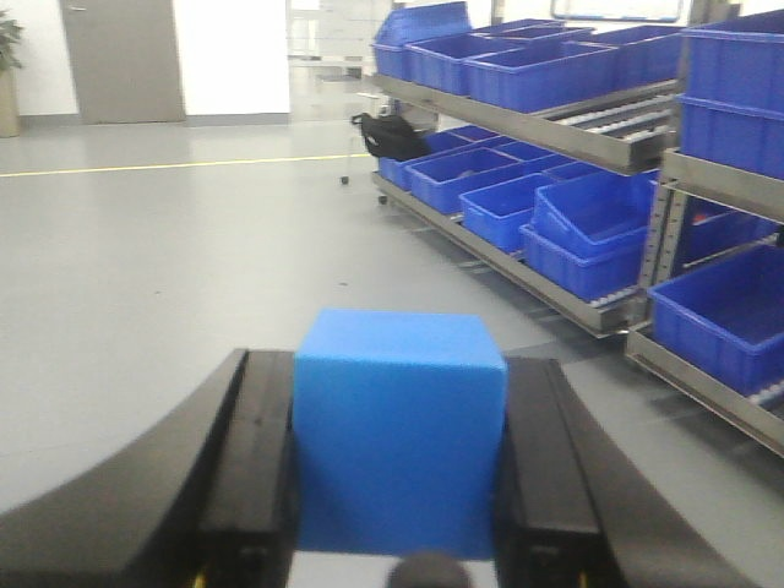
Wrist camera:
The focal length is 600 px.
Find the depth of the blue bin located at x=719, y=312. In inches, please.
About 62 inches

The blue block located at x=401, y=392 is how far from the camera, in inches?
About 4 inches

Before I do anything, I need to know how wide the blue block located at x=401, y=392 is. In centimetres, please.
About 3 centimetres

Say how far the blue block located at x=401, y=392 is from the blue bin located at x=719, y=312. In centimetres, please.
About 174 centimetres

